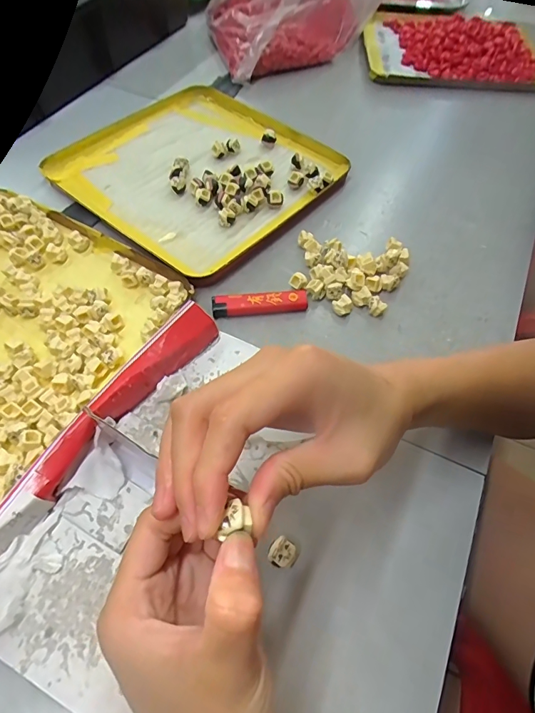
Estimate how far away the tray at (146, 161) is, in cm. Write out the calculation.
Edges: (40, 168), (348, 161)
Actual span ≈ 32.8 cm
Span in pixels = √((348 − 40)² + (168 − 161)²) = 308 px
Focal length ≈ 430 px
Depth = focal length × actual span ÷ span in pixels = 430 × 32.8 ÷ 308 = 45.8 cm
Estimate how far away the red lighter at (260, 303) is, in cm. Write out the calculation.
Edges: (211, 307), (307, 300)
Actual span ≈ 8.0 cm
Span in pixels = √((307 − 211)² + (307 − 300)²) = 96 px
Depth = focal length × actual span ÷ span in pixels = 430 × 8.0 ÷ 96 = 35.8 cm
